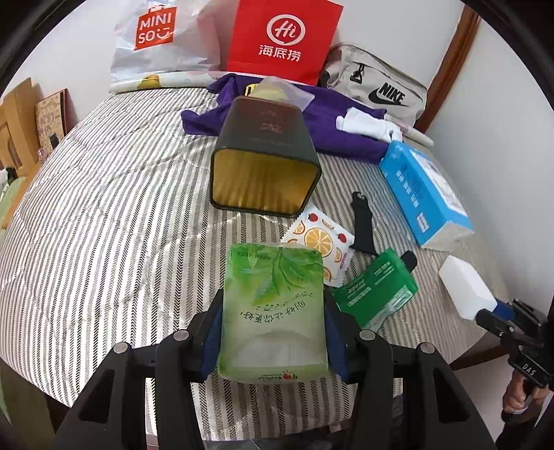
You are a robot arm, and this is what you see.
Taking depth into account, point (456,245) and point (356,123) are 25.4 centimetres apart.
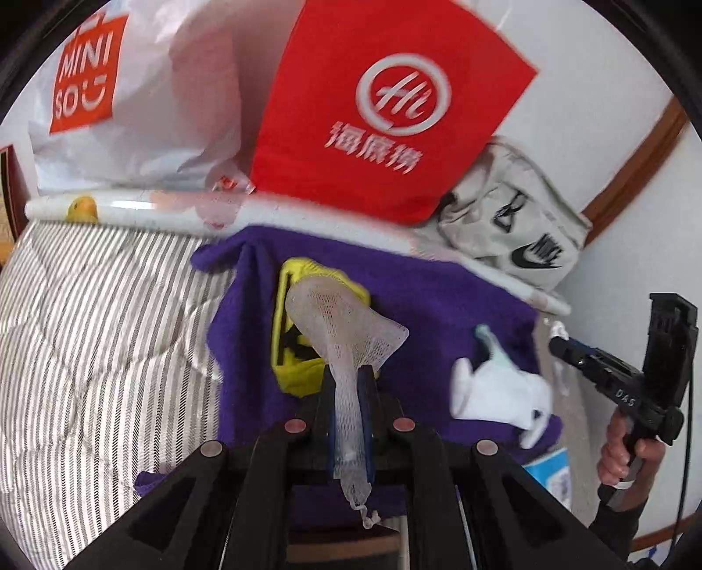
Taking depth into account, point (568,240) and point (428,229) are 27.1 centimetres apart.
